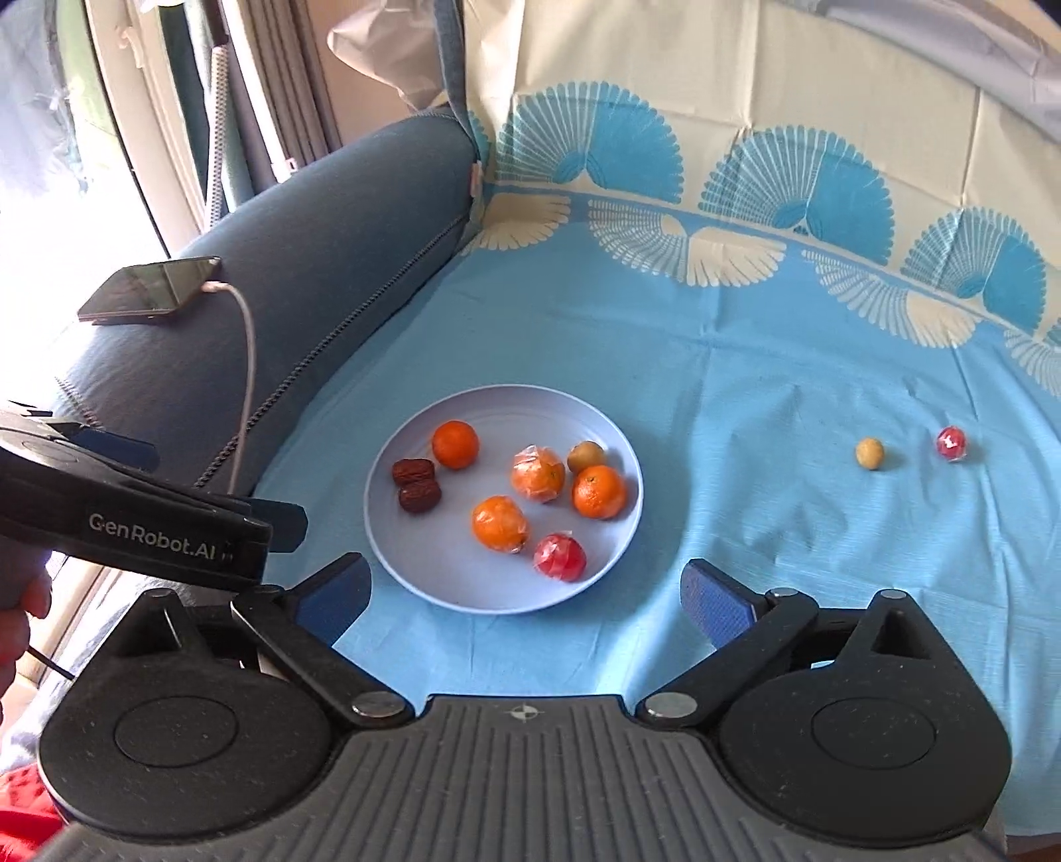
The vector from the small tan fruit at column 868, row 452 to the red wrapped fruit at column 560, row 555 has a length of 26.9 centimeters.
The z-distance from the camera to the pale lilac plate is 30.8 centimeters.
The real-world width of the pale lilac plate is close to 19.5 centimeters.
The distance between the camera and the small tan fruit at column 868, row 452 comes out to 33.8 centimeters.
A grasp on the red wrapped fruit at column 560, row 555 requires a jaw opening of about 3.3 centimeters.
